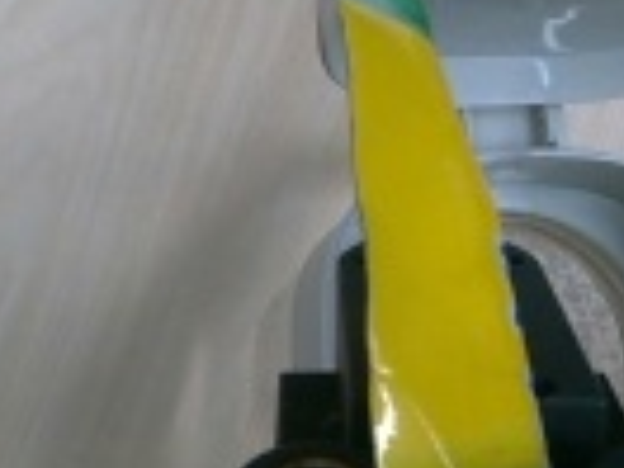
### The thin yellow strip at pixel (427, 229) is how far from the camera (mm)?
roughly 83 millimeters

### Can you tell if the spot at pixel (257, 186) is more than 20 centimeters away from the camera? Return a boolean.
true

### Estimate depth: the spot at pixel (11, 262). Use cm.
roughly 26.8 centimeters

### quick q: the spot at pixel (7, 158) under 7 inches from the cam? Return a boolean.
false

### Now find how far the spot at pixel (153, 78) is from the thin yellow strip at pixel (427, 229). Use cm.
roughly 21.2 centimeters

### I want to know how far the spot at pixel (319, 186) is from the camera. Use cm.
roughly 28.3 centimeters

